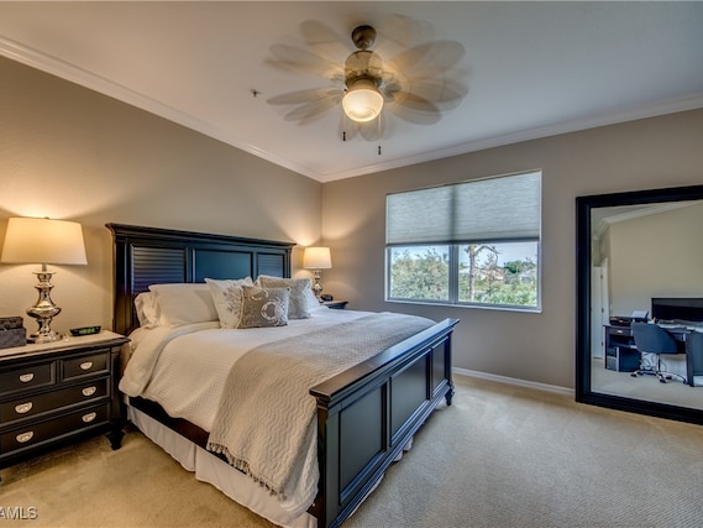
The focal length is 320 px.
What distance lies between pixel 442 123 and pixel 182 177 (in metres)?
2.69

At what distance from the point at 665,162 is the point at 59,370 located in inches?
199

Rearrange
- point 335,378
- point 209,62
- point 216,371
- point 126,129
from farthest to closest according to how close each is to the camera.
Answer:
1. point 126,129
2. point 209,62
3. point 216,371
4. point 335,378

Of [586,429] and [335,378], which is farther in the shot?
[586,429]

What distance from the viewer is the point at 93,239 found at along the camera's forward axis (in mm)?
2544

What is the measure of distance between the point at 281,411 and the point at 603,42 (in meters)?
2.99

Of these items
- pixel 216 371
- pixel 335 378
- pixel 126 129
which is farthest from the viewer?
pixel 126 129

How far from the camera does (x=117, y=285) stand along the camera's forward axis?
262 cm

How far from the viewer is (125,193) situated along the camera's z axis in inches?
108

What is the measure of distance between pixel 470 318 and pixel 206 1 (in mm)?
3709

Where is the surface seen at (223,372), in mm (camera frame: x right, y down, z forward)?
(-726, 614, 1784)

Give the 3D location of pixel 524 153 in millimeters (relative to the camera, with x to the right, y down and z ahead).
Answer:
(1896, -1206, 3525)

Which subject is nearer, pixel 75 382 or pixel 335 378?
pixel 335 378

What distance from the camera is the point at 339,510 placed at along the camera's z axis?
58.7 inches

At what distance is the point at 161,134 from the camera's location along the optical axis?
9.82 ft

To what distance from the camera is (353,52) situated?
2.15 metres

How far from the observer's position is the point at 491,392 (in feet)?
10.9

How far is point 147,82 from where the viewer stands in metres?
2.56

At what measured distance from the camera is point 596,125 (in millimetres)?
3163

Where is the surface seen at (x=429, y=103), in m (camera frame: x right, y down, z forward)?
(0.68, -1.42, 2.82)

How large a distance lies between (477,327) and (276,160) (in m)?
3.29

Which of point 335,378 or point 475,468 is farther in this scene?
point 475,468

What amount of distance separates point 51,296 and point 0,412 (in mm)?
833
